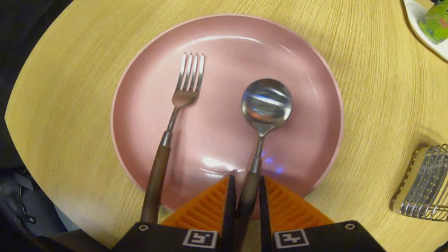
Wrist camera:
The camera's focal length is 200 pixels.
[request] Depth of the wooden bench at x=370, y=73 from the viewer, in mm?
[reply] 179
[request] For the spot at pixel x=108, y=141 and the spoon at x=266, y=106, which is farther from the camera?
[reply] spot at pixel x=108, y=141
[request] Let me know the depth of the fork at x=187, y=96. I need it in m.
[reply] 0.19
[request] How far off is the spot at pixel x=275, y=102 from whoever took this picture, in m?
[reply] 0.16
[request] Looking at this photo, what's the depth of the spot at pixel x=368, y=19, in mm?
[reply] 191
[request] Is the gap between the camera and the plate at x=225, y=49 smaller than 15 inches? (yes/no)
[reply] Yes
